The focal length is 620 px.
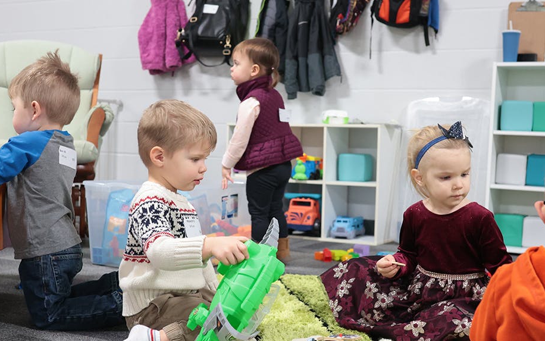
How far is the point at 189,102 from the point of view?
4.66 meters

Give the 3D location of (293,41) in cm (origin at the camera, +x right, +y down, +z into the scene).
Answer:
(14, -85, 407)

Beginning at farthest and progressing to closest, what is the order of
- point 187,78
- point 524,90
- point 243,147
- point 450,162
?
point 187,78
point 524,90
point 243,147
point 450,162

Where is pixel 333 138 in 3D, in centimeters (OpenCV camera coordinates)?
(39, -20, 390)

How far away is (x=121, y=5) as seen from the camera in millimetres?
4921

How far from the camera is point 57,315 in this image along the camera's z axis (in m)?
1.94

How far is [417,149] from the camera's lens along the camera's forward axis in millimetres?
1840

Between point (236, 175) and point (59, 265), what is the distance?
2.17 metres

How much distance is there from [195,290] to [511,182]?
7.66ft

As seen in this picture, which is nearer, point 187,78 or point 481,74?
point 481,74

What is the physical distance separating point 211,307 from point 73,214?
33.9 inches

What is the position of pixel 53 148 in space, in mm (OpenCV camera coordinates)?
(-700, -71, 2006)

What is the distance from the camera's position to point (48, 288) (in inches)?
77.0

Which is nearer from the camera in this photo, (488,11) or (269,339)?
(269,339)

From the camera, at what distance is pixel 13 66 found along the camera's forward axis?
393cm

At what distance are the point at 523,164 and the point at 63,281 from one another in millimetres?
2568

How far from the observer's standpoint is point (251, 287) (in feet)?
4.69

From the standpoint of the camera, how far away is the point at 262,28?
4208 mm

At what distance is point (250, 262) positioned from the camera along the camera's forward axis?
1444 millimetres

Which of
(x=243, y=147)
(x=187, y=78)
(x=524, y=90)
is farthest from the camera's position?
(x=187, y=78)

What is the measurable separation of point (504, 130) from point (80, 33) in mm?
3454

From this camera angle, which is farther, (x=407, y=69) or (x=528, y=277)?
(x=407, y=69)

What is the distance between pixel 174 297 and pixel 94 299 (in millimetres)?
385
